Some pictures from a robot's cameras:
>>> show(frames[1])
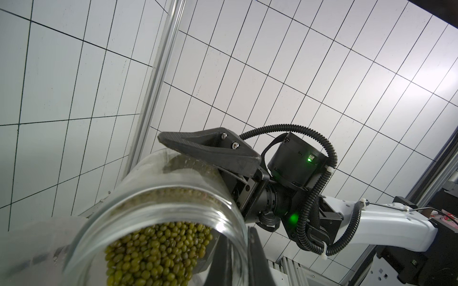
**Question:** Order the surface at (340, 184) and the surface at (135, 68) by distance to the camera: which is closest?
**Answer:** The surface at (135, 68)

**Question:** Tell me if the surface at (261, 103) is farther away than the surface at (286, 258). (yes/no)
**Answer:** No

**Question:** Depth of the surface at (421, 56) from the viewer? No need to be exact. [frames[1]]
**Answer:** 49 cm

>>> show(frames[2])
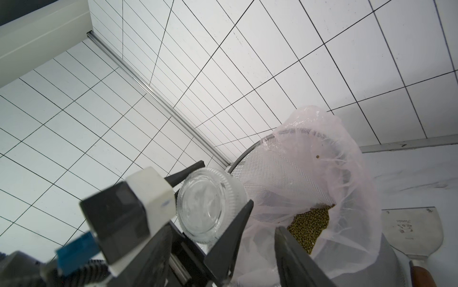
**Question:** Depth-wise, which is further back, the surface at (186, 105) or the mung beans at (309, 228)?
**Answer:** The surface at (186, 105)

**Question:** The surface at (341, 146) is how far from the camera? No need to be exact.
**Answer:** 18 cm

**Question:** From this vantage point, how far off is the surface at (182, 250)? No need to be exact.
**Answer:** 16 cm

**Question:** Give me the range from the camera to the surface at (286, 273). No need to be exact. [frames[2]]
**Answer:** 8 cm

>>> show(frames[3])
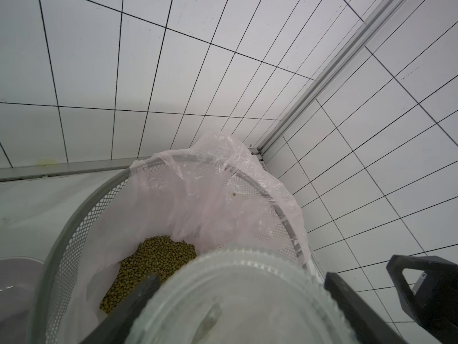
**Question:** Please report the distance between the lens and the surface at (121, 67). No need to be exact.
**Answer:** 32 cm

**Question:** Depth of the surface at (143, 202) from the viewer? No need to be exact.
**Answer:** 21 cm

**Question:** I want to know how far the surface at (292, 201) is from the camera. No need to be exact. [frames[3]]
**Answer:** 24 cm

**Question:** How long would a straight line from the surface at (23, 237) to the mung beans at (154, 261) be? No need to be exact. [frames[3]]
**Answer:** 21 cm

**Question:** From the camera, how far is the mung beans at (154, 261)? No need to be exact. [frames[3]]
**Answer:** 33 cm

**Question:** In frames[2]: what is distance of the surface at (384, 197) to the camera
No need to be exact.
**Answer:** 35 cm

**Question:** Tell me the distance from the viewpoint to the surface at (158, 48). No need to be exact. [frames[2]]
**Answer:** 61 cm

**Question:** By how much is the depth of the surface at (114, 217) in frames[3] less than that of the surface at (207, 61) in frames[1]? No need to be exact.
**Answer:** 35 cm

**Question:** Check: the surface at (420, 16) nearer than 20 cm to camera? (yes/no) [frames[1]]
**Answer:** No

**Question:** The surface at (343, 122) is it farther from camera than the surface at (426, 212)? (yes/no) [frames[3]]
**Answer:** Yes

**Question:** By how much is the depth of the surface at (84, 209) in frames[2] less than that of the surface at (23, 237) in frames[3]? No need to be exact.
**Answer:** 24 cm

